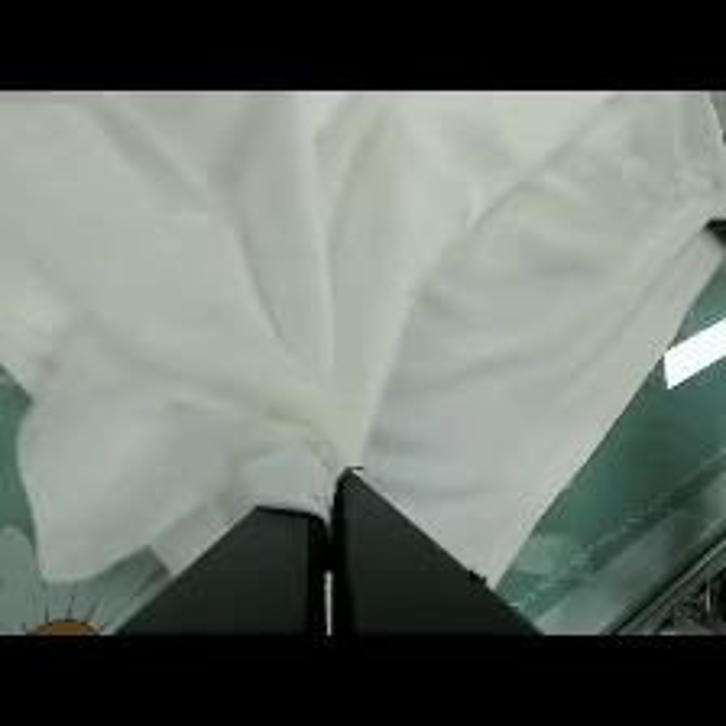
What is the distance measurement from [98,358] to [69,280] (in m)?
0.03

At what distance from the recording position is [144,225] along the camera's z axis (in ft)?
0.94

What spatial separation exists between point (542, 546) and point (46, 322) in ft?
1.12

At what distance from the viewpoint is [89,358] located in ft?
0.90

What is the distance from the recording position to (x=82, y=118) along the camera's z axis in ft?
0.90

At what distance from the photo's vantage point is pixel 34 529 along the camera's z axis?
289 millimetres

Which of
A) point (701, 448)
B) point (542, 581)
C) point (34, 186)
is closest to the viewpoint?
point (34, 186)

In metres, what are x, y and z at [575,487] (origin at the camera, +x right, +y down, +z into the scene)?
(0.155, 0.073, 0.509)

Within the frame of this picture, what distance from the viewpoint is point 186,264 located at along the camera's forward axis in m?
0.29

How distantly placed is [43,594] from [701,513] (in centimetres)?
51.9

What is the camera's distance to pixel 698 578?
2.001 ft

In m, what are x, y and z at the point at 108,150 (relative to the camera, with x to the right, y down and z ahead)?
(-0.082, -0.081, 0.280)

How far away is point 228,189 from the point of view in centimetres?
30.1

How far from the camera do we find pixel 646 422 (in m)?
0.56

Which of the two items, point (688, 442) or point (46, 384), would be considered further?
point (688, 442)

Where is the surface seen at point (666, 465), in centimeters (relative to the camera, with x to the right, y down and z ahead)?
(24.4, 6.7, 58.0)

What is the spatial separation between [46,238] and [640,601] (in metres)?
0.49

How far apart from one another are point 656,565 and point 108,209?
485 mm

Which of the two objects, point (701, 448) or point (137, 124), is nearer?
point (137, 124)

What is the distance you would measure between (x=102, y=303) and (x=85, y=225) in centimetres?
2.8

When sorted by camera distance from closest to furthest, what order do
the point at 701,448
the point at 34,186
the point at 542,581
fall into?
the point at 34,186, the point at 542,581, the point at 701,448

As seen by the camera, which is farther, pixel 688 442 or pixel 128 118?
pixel 688 442

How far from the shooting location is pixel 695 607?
59.8 centimetres
